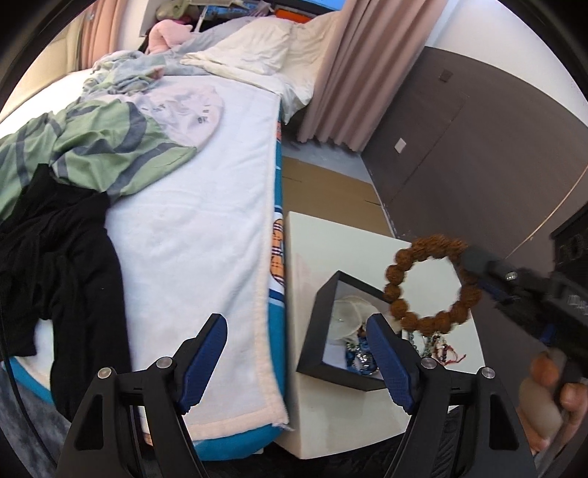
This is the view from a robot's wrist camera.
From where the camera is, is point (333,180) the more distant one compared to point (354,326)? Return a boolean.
True
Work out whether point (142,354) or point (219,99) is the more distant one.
Point (219,99)
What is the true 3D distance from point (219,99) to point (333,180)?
94.0 centimeters
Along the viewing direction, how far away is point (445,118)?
93.4 centimeters
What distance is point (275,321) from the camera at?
26.4 centimeters
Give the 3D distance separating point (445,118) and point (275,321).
135.5 centimeters
